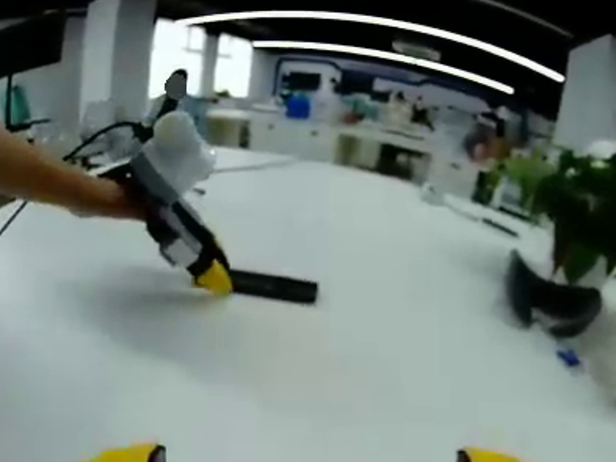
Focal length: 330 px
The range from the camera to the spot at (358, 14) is 389 centimeters.
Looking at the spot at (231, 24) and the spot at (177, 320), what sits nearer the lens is the spot at (177, 320).
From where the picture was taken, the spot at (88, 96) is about 283 centimeters away.
